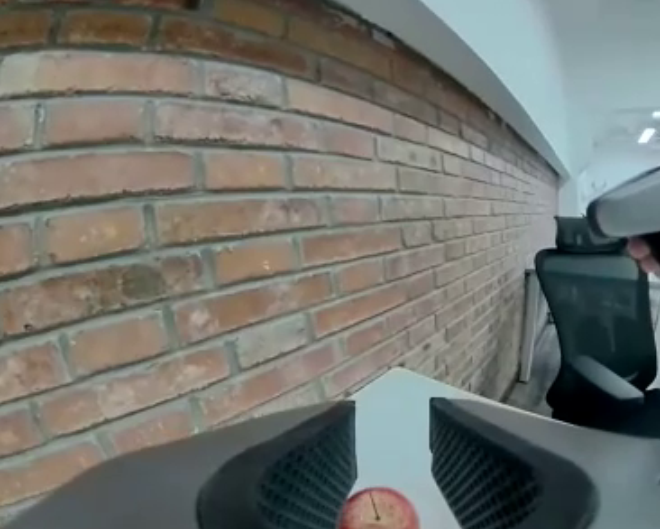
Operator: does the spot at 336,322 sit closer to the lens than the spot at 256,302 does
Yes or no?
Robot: No.
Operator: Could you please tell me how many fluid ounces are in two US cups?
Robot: 16 fluid ounces
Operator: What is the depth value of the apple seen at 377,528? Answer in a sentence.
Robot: It's 6.8 inches away.
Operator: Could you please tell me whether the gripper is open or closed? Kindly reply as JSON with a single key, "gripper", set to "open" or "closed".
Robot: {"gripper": "open"}
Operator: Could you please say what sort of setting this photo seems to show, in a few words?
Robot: An office-like indoor room
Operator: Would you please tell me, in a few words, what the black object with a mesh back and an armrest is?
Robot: An office chair
